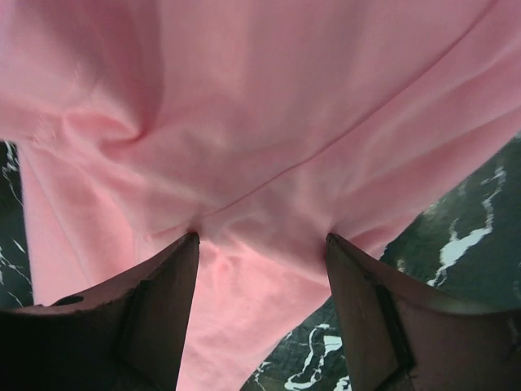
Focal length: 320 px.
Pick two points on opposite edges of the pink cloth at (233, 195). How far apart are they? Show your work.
Actual span ≈ 20.5 cm
Edge pixels: (23, 195), (441, 195)
Apparent span = 441 - 23 = 418 px
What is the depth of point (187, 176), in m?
0.134
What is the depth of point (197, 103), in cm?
12.1
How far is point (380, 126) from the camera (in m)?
0.116
